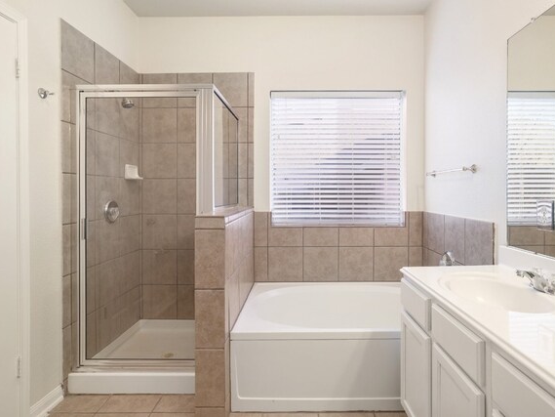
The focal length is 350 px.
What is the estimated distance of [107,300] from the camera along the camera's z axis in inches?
87.5

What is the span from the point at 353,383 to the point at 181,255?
52.2 inches

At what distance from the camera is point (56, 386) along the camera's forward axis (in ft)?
6.43

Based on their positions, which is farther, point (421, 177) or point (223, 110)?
point (421, 177)

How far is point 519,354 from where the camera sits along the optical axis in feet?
2.58

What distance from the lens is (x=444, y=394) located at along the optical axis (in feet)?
3.95

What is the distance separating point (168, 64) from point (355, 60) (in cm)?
150

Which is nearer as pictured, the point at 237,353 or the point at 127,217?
the point at 237,353

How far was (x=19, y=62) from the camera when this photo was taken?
5.42 feet

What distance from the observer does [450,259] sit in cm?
204

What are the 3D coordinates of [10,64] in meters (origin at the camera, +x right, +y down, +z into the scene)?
(-1.21, -0.65, 1.61)

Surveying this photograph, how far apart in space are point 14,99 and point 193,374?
168 centimetres

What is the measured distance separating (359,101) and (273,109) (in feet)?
2.29

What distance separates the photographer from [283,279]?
280 centimetres

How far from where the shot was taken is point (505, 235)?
166 cm

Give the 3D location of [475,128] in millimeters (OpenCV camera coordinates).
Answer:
(1112, -449, 1921)

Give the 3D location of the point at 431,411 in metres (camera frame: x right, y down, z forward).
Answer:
(0.59, 0.77, 1.31)

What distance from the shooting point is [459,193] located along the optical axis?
211cm

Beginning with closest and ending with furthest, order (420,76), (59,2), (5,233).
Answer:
(5,233) → (59,2) → (420,76)

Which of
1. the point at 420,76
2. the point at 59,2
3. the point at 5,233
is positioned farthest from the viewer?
the point at 420,76

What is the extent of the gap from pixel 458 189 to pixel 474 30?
2.97 feet

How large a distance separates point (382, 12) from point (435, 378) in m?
2.57
